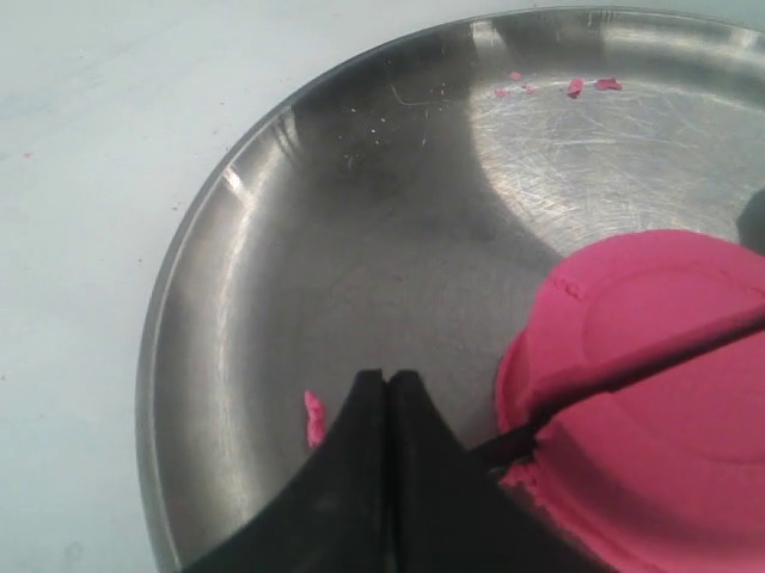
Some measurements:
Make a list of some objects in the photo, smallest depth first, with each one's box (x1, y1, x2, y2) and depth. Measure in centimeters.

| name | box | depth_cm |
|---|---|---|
| pink modeling clay | [496, 230, 765, 573] | 10.7 |
| pink modeling clay | [304, 390, 326, 448] | 15.0 |
| round metal plate | [137, 10, 765, 569] | 19.2 |
| pink modeling clay | [567, 78, 585, 99] | 22.4 |
| pink modeling clay | [595, 78, 623, 91] | 22.4 |

